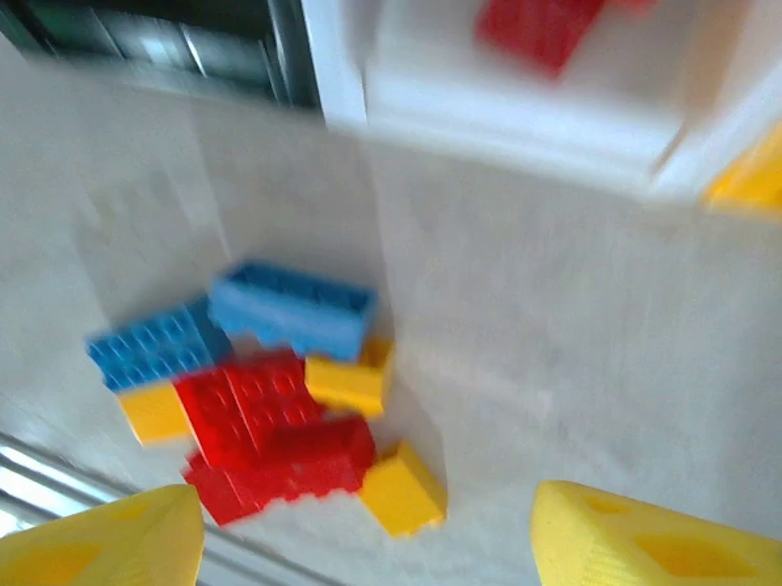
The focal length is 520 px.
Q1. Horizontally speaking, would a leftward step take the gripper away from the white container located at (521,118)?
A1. Yes

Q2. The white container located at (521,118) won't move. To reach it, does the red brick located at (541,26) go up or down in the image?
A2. Down

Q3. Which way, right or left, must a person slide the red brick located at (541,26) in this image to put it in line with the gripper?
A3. Left

